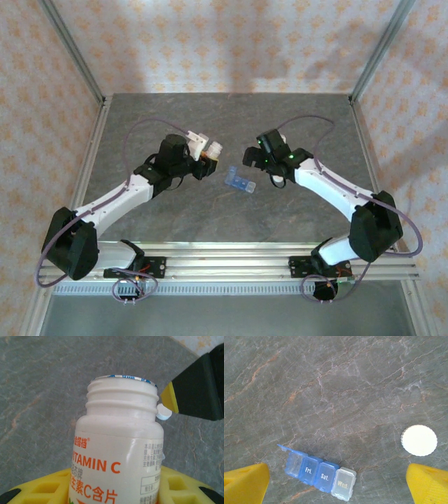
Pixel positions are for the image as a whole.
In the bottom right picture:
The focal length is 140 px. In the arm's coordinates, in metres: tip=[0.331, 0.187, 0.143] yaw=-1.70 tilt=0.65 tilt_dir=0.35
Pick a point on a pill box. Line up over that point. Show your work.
Pill box: pixel (314, 473)
Where the gripper would land: (364, 450)
Offset right in the image ≈ -0.073 m
Offset up in the image ≈ -0.035 m
Image right, in the arm's axes = (cos(yaw), sin(yaw)) = (cos(-1.70), sin(-1.70)) = (-0.129, -0.992)
Image up, in the arm's axes = (-sin(yaw), cos(yaw)) = (0.992, -0.129)
Move = offset right * image right + offset up * image up = -0.073 * (-0.129, -0.992) + (-0.035) * (0.992, -0.129) = (-0.025, 0.077) m
Target = tip + move = (0.331, 0.187) + (-0.025, 0.077) = (0.306, 0.264) m
Length of the move = sqrt((-0.025)^2 + 0.077^2) = 0.081 m
Lined up to begin with (within 0.02 m)? 0.081 >= 0.02, so no
